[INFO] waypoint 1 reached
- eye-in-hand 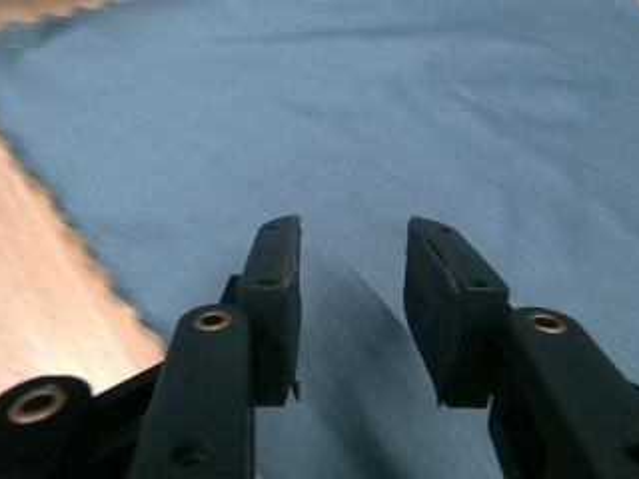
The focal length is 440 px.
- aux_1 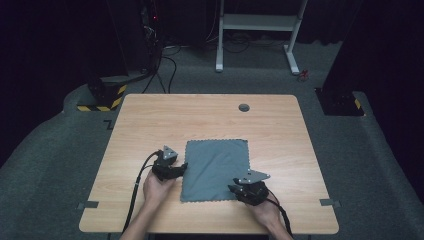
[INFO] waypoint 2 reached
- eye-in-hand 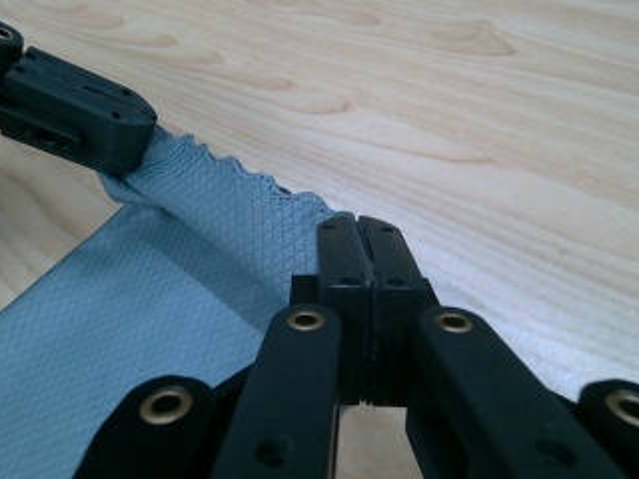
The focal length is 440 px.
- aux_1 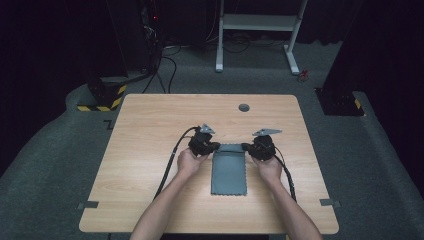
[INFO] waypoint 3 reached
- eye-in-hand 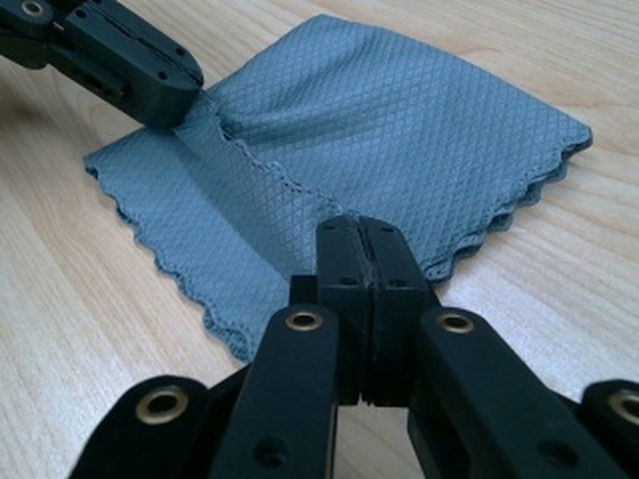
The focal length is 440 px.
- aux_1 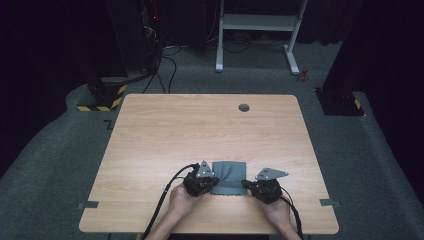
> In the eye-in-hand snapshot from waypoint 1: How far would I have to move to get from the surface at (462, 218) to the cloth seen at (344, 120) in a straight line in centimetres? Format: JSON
{"result_cm": 5.5}
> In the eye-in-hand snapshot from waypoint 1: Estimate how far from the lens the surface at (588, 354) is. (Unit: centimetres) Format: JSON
{"result_cm": 6.0}
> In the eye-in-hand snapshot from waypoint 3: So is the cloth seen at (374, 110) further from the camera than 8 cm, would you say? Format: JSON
{"result": true}
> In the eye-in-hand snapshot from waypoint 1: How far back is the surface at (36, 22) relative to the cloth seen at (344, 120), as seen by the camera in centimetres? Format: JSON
{"result_cm": 3.0}
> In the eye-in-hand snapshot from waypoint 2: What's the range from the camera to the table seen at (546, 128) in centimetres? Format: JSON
{"result_cm": 16.7}
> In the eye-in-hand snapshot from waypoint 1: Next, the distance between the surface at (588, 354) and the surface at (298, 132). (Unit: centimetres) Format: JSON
{"result_cm": 11.6}
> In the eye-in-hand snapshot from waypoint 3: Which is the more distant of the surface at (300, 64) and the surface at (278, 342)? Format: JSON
{"result": "surface at (300, 64)"}
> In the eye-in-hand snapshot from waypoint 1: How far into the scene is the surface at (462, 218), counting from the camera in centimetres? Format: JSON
{"result_cm": 13.4}
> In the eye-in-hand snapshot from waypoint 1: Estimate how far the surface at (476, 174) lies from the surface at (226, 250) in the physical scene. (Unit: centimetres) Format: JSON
{"result_cm": 8.4}
